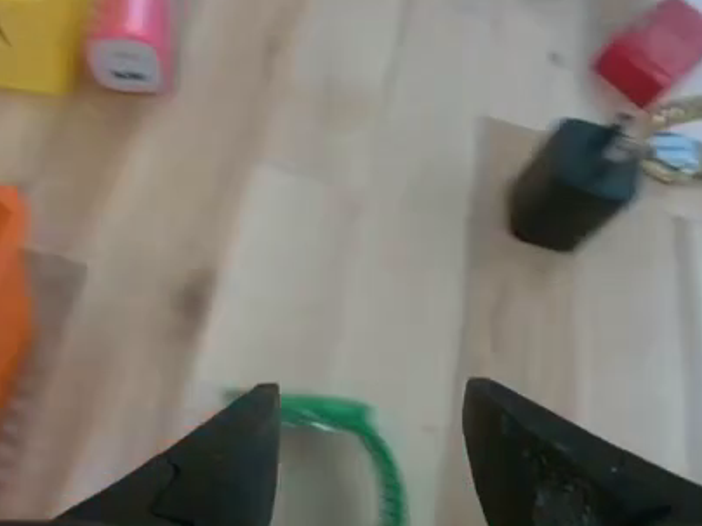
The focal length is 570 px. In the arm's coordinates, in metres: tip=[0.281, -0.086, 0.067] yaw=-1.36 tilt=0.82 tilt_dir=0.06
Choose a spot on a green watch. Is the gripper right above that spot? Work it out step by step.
Green watch: at (357, 486)
Where the gripper would land: (321, 477)
Offset right in the picture ≈ 0.012 m
Offset up in the picture ≈ -0.003 m
Picture right, in the arm's axes = (cos(yaw), sin(yaw)) = (cos(-1.36), sin(-1.36)) = (0.209, -0.978)
Picture up, in the arm's axes = (-sin(yaw), cos(yaw)) = (0.978, 0.209)
Move = offset right · picture right + offset up · picture up = 0.012 · (0.209, -0.978) + (-0.003) · (0.978, 0.209) = (0.000, -0.012) m
Target = tip + move = (0.281, -0.086) + (0.000, -0.012) = (0.281, -0.098) m
Length of the move = √(0.000² + (-0.012)²) = 0.012 m
Lined up (within 0.02 m)? 0.012 < 0.02, so yes
